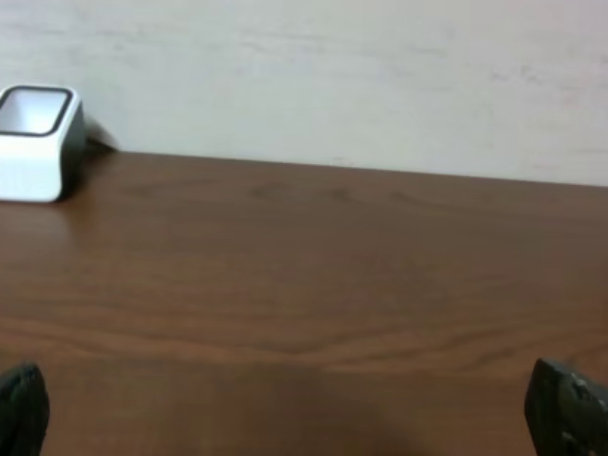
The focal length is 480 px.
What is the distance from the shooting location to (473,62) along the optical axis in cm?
57.5

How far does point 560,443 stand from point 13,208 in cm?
50.2

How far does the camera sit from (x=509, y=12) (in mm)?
550

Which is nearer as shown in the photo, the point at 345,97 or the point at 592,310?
the point at 592,310

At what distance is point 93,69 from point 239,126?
186 mm

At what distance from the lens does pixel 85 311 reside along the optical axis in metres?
0.344

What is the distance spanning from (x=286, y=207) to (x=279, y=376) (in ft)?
0.775

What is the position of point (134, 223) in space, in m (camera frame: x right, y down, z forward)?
(-0.167, -0.004, 0.457)

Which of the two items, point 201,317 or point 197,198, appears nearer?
point 201,317

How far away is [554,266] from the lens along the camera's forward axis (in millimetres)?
475

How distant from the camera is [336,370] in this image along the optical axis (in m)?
0.325

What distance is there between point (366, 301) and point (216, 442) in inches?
6.82

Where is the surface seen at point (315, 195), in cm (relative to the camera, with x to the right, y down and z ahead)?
(1.2, -3.7, 55.0)

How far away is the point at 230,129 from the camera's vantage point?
59.9 cm

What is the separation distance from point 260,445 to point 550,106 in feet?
1.800

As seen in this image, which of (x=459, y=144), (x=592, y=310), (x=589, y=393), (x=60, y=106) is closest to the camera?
(x=589, y=393)

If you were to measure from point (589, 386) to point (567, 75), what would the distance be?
61.3 cm

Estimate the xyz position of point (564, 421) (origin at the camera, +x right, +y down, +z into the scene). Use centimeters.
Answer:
(4.6, 3.4, 8.6)

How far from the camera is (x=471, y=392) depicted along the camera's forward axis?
0.322 m

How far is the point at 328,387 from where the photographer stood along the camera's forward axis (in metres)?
0.311

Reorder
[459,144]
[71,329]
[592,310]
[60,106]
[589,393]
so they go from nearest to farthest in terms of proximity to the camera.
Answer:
[589,393] < [71,329] < [592,310] < [60,106] < [459,144]

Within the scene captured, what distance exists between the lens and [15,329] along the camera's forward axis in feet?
1.050

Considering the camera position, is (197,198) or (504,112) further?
(504,112)
